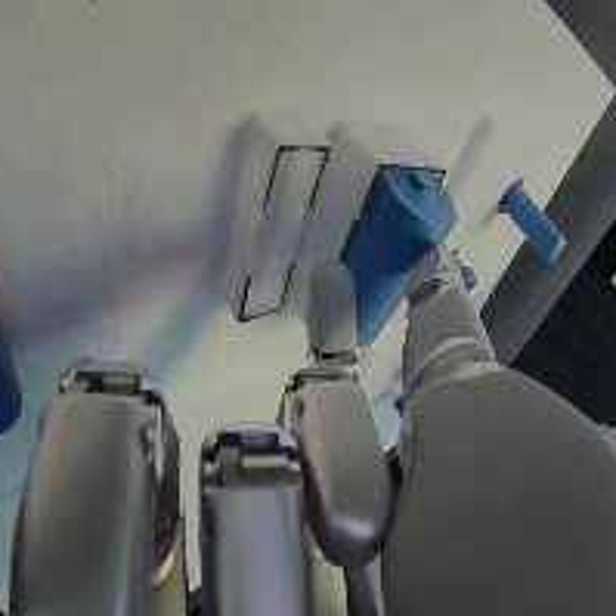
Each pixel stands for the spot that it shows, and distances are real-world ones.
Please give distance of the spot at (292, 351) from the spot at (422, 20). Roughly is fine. approx. 13 centimeters
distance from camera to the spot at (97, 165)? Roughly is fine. approx. 10 centimeters
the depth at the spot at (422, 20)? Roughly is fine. approx. 12 centimeters
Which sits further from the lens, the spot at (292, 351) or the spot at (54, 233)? the spot at (292, 351)
